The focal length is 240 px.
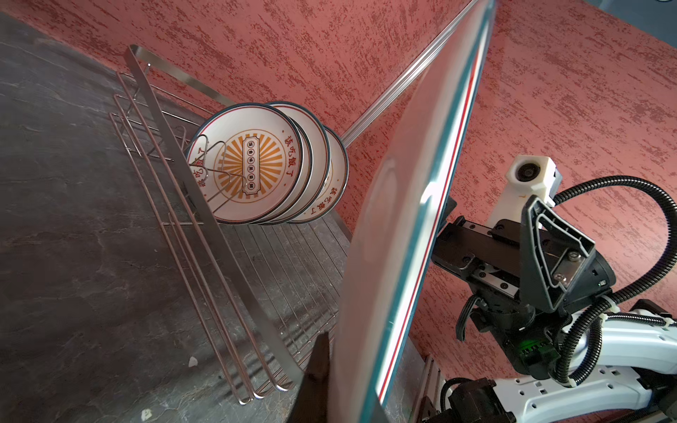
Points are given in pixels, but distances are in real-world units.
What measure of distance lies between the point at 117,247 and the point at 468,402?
527 mm

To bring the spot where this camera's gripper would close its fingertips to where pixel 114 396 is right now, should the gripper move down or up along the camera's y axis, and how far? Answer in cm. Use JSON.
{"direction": "down", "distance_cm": 7.9}

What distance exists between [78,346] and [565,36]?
1.14m

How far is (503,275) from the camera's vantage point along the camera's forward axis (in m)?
0.23

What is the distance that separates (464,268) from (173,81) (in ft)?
2.01

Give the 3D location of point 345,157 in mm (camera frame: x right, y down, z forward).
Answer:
(18, -94, 456)

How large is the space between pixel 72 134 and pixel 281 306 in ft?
1.08

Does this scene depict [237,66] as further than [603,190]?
No

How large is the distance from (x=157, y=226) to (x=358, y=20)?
0.63 meters

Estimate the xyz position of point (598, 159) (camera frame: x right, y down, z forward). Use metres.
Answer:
(0.682, -0.123, 0.617)

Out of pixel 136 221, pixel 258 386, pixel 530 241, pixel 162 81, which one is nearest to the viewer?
pixel 258 386

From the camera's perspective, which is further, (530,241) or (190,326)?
(190,326)

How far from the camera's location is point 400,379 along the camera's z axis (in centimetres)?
49.7

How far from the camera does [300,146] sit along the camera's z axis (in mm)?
341

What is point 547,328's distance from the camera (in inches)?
10.02

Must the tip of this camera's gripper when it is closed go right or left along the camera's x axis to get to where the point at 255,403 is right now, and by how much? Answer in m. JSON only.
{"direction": "left", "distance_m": 0.022}

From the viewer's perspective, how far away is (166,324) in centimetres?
23.2

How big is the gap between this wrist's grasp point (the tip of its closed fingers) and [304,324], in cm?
31.6

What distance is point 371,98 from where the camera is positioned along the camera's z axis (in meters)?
0.87

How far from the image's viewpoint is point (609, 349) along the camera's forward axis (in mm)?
279

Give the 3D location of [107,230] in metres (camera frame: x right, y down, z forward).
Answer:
(-0.234, 0.019, 0.243)

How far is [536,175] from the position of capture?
0.24m

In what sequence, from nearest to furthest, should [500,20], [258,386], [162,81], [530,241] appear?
[258,386] < [530,241] < [162,81] < [500,20]

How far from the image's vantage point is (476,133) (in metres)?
0.75

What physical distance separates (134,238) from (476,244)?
1.206 feet

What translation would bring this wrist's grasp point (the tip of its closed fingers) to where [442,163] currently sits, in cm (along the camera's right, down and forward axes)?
(3.0, -6.3, -2.9)

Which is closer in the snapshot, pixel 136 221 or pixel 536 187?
pixel 536 187
